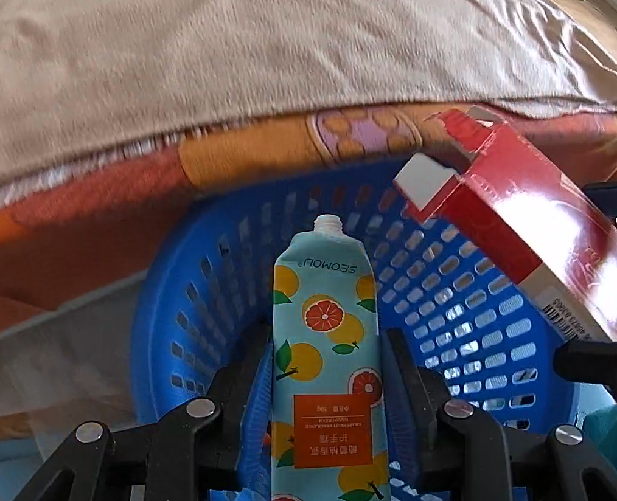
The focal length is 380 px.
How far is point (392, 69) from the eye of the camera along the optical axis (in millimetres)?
176

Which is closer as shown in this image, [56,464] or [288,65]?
[56,464]

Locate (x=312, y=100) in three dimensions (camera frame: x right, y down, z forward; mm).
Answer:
(1, -67, 157)

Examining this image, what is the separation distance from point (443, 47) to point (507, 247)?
0.498ft

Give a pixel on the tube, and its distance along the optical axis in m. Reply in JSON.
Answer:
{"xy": [329, 375], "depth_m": 0.107}

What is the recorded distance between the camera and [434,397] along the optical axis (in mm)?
83

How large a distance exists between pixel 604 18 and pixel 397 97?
2.508 meters

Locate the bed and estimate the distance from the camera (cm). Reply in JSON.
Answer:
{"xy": [216, 163], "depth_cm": 13.8}

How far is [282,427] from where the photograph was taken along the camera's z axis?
99 mm

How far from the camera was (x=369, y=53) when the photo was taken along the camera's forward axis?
0.576 ft

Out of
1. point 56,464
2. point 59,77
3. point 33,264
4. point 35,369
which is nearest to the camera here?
point 56,464

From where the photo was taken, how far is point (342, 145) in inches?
6.02

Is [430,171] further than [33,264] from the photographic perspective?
No

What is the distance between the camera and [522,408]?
0.203 meters

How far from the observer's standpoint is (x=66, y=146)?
0.127 meters

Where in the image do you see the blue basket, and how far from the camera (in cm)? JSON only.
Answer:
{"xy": [483, 328], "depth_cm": 26.8}

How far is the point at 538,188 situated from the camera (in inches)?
4.63

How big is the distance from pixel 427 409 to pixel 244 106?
0.435 ft

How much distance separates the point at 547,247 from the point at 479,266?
0.534 ft

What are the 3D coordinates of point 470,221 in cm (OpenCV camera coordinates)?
(4.8, -0.9, 10.5)
